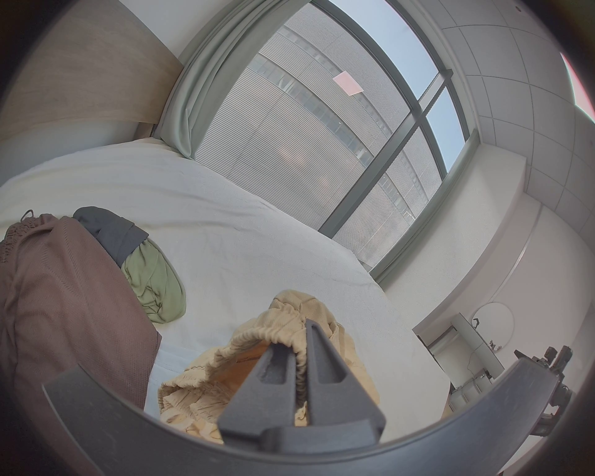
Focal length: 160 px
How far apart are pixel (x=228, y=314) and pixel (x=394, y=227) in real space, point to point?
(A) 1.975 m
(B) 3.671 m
A
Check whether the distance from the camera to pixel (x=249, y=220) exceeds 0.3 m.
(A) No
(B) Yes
B
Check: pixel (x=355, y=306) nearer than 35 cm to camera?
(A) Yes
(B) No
B
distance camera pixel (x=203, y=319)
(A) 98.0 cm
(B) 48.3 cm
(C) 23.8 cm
C
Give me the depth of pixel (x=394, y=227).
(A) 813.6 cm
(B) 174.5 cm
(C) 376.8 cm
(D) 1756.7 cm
B
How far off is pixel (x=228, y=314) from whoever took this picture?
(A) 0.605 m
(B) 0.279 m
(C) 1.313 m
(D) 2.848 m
B
